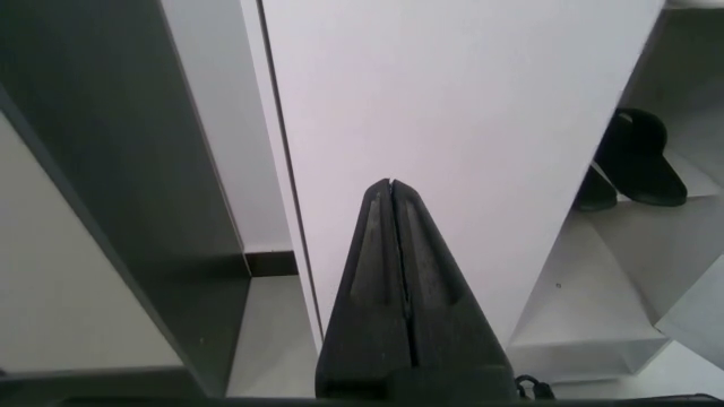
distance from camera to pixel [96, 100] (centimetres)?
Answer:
33.7 cm
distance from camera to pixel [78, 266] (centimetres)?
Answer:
36.3 cm
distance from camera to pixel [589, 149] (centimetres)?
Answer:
29.4 cm
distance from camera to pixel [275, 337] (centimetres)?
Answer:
67.6 cm
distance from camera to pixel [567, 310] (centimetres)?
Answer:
54.6 cm
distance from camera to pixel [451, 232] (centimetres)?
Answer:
34.9 cm
